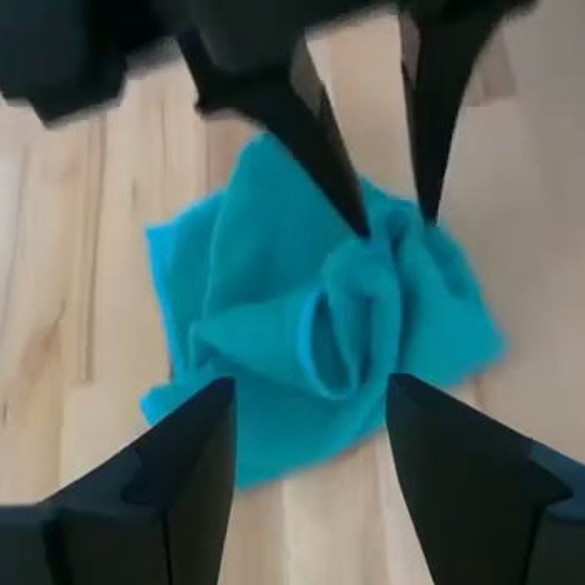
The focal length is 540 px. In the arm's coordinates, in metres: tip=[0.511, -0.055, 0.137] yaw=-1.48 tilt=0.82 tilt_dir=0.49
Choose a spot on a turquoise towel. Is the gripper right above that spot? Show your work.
Turquoise towel: pixel (307, 309)
Where the gripper would land: (409, 466)
Offset right in the picture ≈ -0.028 m
Offset up in the picture ≈ 0.059 m
Picture right, in the arm's axes = (cos(yaw), sin(yaw)) = (cos(-1.48), sin(-1.48)) = (0.091, -0.996)
Picture up, in the arm's axes = (-sin(yaw), cos(yaw)) = (0.996, 0.091)
Move = offset right · picture right + offset up · picture up = -0.028 · (0.091, -0.996) + 0.059 · (0.996, 0.091) = (0.056, 0.033) m
Target = tip + move = (0.511, -0.055) + (0.056, 0.033) = (0.567, -0.022) m
Length of the move = √(0.056² + 0.033²) = 0.065 m
Lined up (within 0.02 m)? 0.065 ≥ 0.02, so no
